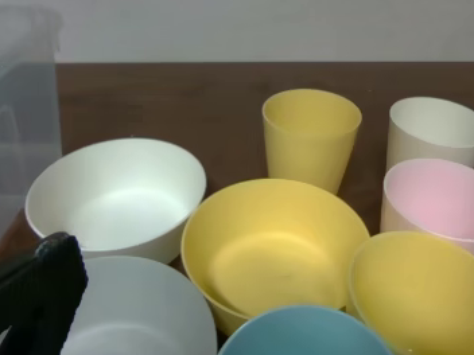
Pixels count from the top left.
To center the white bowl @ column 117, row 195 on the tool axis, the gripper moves 13.8 cm left and 13.6 cm down.
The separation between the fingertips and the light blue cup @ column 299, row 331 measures 11.6 cm.
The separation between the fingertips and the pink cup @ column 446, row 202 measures 24.1 cm.
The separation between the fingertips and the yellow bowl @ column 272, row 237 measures 24.5 cm.
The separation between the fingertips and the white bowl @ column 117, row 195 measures 29.6 cm.
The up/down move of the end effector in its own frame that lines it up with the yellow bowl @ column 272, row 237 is 15.2 cm down.
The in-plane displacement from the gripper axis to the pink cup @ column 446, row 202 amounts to 11.2 cm right and 11.2 cm down.
